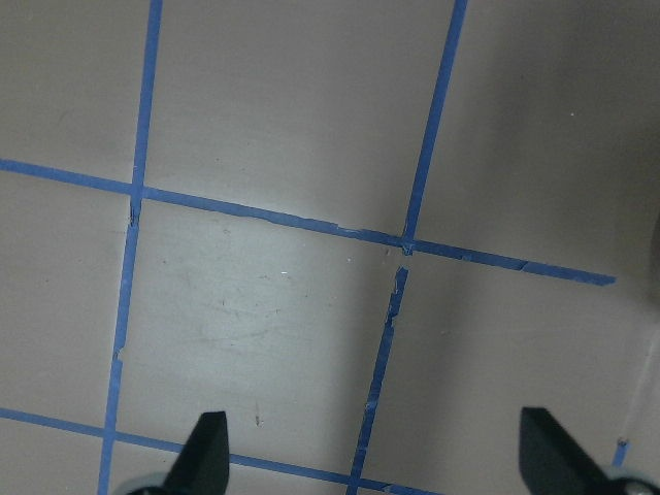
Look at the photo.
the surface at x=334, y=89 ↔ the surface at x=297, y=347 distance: 23.0 centimetres
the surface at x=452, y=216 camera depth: 41.4 centimetres
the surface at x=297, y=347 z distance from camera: 44.7 centimetres
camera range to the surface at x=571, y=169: 40.1 centimetres
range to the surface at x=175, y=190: 41.5 centimetres
